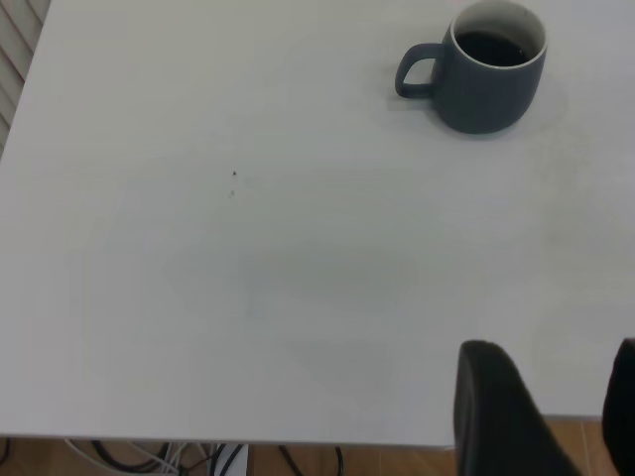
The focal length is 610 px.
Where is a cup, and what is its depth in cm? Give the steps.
Pixel: (492, 93)
Edge pixels: (443, 39), (533, 95)
Size in pixels = √((533 − 443)² + (95 − 39)²) = 106 px
Physical size ≈ 9.6 cm
Depth = focal length × physical size ÷ size in pixels = 610 × 9.6 ÷ 106 = 55.2 cm
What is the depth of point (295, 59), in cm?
61.7
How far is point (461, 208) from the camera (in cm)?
53.7
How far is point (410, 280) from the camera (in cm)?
50.8
